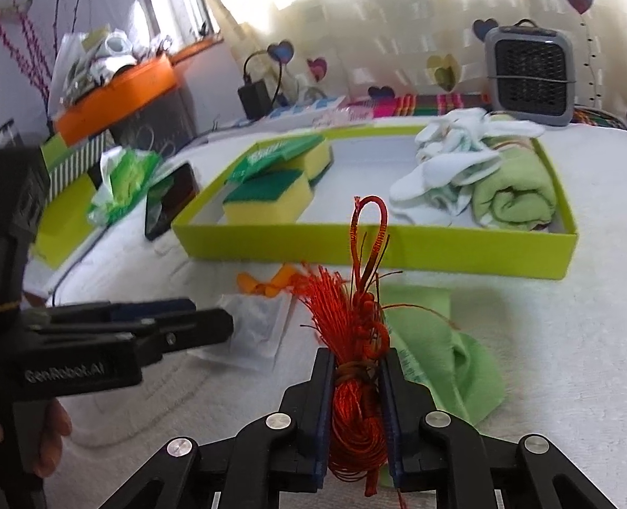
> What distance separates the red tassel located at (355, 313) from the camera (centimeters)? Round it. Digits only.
12
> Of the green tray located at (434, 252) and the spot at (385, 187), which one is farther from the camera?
spot at (385, 187)
